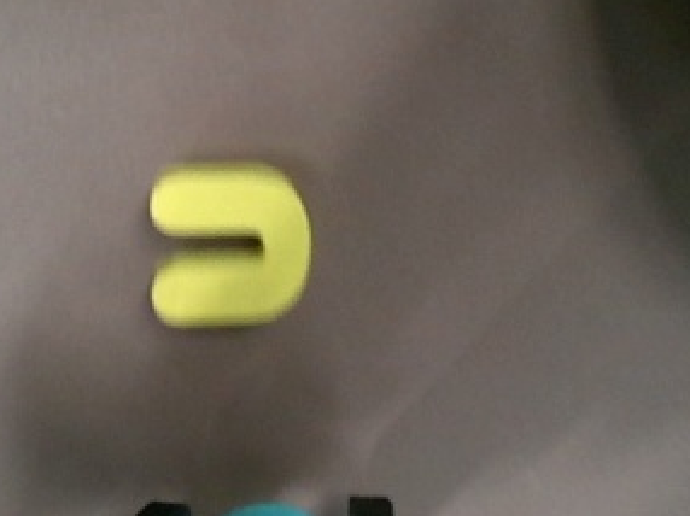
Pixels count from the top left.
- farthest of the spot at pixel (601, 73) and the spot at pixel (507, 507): The spot at pixel (507, 507).
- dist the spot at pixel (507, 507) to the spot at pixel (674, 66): 86 mm.
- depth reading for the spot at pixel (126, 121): 143 mm.
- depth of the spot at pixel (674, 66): 155 mm.
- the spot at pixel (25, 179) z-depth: 143 mm.
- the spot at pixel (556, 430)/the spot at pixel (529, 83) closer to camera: The spot at pixel (529, 83).
